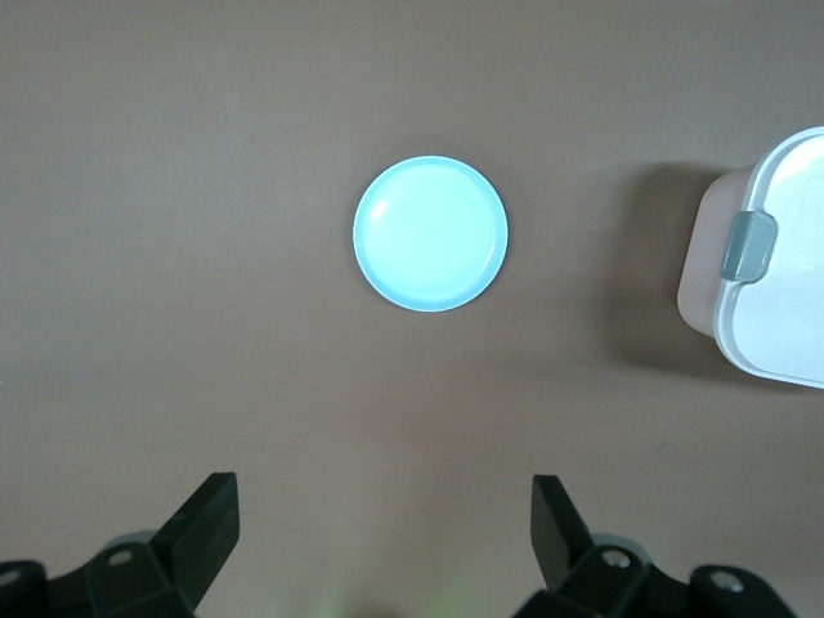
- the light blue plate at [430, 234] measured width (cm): 18.6
